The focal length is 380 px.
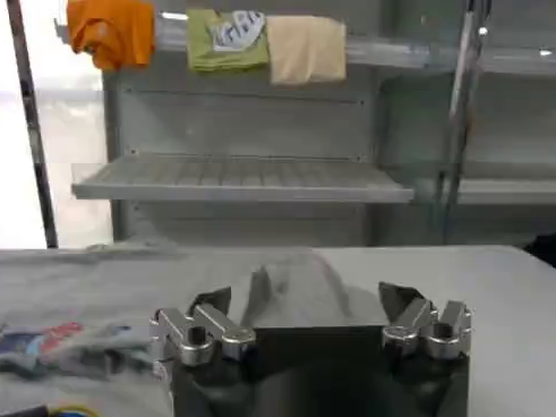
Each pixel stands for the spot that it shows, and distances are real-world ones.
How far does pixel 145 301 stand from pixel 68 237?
58.13 inches

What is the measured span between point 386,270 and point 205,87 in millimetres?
1041

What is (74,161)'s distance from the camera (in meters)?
1.525

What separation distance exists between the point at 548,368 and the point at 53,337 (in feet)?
1.269

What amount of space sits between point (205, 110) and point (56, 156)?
68.2 centimetres

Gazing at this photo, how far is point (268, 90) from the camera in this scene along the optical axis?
1.294 meters

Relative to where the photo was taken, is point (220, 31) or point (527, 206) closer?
point (220, 31)

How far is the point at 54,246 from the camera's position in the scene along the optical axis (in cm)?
90.4

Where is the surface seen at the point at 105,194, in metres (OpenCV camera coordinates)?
(-0.433, -0.035, 0.969)

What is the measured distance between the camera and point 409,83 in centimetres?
110.3

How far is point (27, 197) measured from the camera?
1575 mm

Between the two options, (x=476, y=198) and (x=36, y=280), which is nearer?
(x=36, y=280)

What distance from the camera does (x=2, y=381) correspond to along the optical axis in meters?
0.252

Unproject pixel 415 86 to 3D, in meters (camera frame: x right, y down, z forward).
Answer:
(0.397, -0.352, 1.068)

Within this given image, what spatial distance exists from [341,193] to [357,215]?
16.28 inches

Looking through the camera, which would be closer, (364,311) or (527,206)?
(364,311)

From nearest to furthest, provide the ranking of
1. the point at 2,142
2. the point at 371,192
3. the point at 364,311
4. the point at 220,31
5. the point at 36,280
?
the point at 364,311
the point at 36,280
the point at 220,31
the point at 371,192
the point at 2,142

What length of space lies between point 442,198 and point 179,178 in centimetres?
70.9

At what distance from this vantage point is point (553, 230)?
1497 millimetres

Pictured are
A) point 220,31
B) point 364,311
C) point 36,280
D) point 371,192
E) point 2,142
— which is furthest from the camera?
point 2,142

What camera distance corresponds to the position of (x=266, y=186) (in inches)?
40.08

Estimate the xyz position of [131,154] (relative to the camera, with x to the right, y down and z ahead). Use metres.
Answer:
(-0.500, -0.184, 1.318)

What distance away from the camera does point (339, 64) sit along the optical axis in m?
0.926
